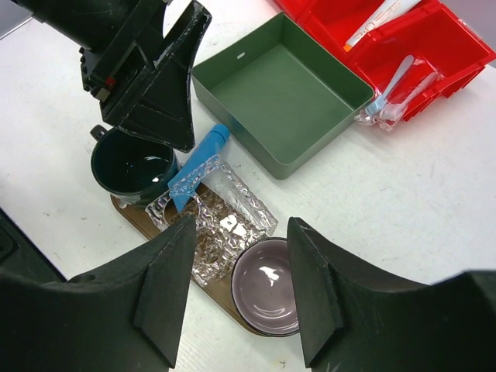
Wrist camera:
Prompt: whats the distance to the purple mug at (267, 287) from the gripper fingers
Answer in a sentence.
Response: The distance separating the purple mug at (267, 287) from the fingertips is 23.1cm.

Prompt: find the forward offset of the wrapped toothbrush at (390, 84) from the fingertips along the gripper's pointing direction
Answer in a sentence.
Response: The forward distance from the fingertips along the approach axis to the wrapped toothbrush at (390, 84) is 32.8cm.

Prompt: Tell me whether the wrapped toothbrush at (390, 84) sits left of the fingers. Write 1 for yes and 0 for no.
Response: 0

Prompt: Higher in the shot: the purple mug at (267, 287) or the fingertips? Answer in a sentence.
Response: The fingertips are higher in the shot.

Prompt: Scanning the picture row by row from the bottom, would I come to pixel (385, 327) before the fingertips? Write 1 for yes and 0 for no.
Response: 1.

